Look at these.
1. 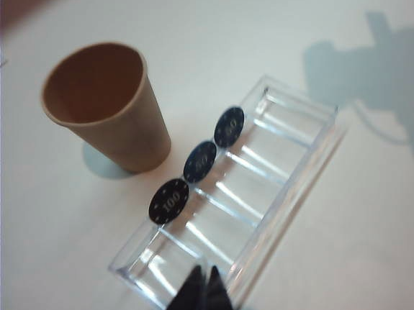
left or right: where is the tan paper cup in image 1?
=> left
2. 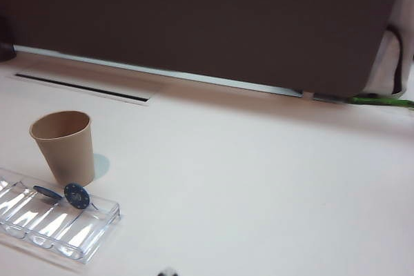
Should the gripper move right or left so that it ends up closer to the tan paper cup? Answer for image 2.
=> left
